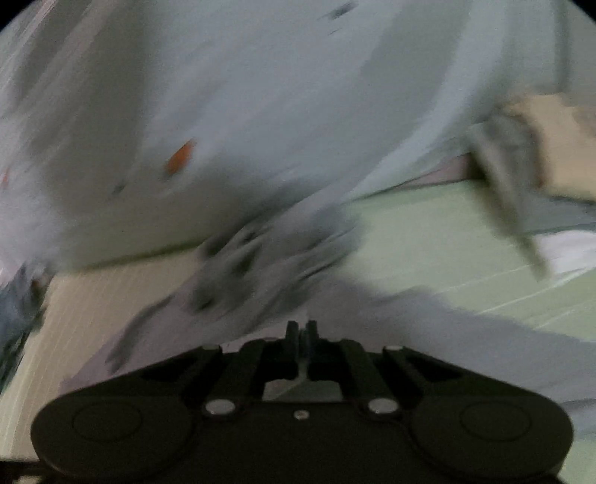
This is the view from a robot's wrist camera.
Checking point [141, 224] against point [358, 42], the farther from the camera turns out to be point [141, 224].
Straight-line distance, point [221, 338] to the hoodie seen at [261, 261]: 0.118 metres.
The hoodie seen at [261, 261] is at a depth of 0.367 metres.
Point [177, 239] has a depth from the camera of 0.460 metres.
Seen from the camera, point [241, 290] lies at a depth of 0.338 metres.
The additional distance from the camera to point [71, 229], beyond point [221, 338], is 0.124 metres.
